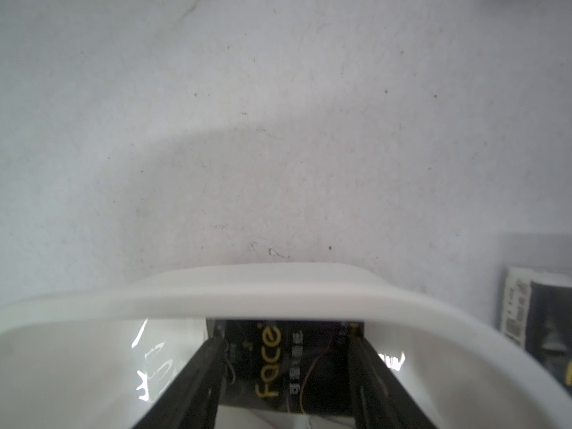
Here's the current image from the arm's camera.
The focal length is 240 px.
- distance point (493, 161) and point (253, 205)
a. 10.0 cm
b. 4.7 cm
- a. 10.0 cm
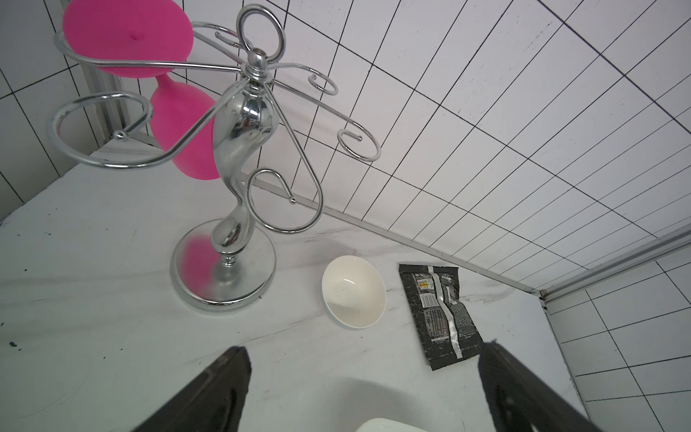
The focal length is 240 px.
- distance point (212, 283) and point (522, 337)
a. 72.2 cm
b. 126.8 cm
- a. 72.2 cm
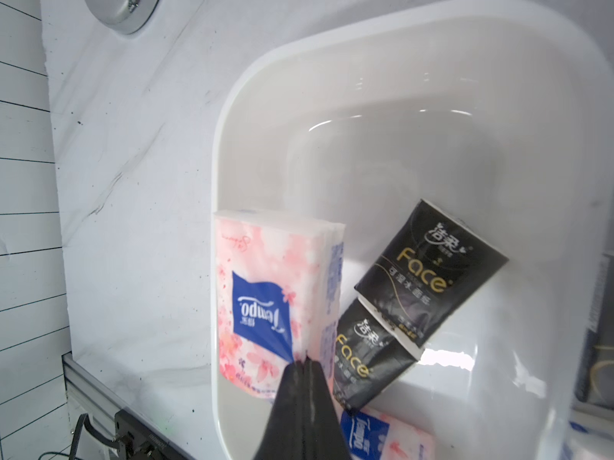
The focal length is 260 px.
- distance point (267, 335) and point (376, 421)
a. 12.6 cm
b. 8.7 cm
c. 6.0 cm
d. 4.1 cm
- a. 12.6 cm
